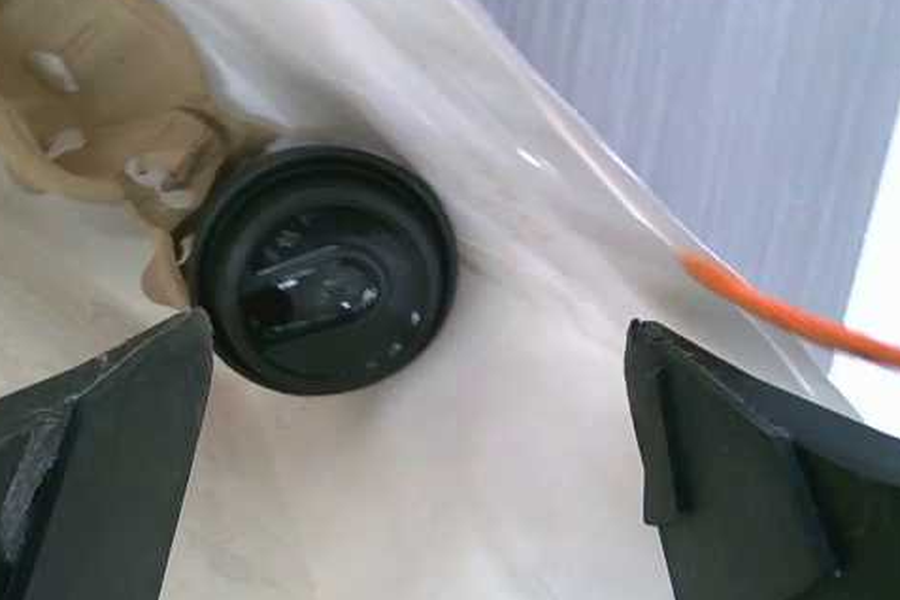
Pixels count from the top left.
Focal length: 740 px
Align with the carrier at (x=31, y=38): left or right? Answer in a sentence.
Horizontally, the carrier at (x=31, y=38) is offset from the gripper to the left.

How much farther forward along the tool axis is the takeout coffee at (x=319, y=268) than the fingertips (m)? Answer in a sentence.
Depth-wise, along the approach, the takeout coffee at (x=319, y=268) lies in front of the fingers by 0.064 m.

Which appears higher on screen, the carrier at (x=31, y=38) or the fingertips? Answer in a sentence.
In the 2D image, the carrier at (x=31, y=38) appears higher than the fingertips.

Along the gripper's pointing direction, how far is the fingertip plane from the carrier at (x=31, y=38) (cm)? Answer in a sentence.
Counting only the direction the gripper points, the carrier at (x=31, y=38) is ahead of the jaw tips by 15.8 cm.

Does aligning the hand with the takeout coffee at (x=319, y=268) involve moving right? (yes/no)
no

